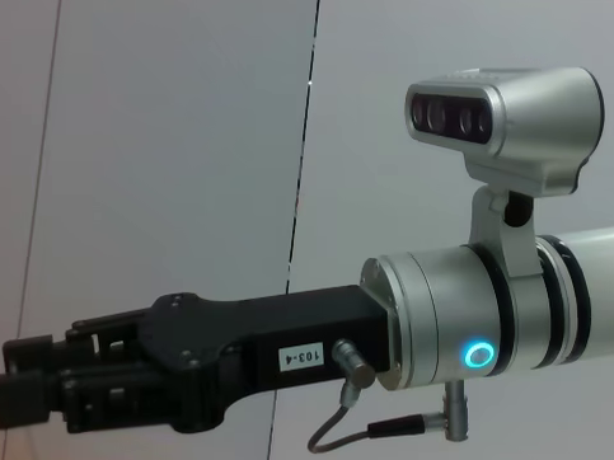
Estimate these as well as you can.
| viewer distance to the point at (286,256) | 0.90 m. |
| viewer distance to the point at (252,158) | 0.80 m. |
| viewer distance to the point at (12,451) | 0.53 m. |
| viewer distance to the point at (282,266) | 0.89 m. |
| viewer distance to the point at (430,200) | 0.85 m. |
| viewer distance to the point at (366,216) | 0.88 m. |
